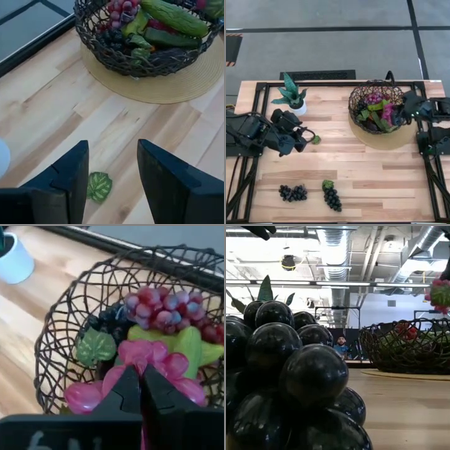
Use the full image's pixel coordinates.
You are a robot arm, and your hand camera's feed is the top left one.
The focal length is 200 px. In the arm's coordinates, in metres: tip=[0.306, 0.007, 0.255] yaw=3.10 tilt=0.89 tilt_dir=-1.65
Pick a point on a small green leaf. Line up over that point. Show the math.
Small green leaf: pixel (97, 186)
Spot straight below the gripper: (94, 207)
Gap right in the image ≈ 0.005 m
Gap up in the image ≈ 0.031 m
Image right, in the arm's axes = (cos(yaw), sin(yaw)) = (cos(3.10), sin(3.10)) = (-0.999, 0.042)
Image up, in the arm's axes = (-sin(yaw), cos(yaw)) = (-0.042, -0.999)
Move = gap right × image right + gap up × image up = 0.005 × (-0.999, 0.042) + 0.031 × (-0.042, -0.999) = (-0.006, -0.031) m
Goal = tip + move = (0.306, 0.007) + (-0.006, -0.031) = (0.300, -0.024) m
Length of the move = √((-0.006)² + (-0.031)²) = 0.032 m
Lined up before moving (within 0.02 m)? 0.032 ≥ 0.02, so no
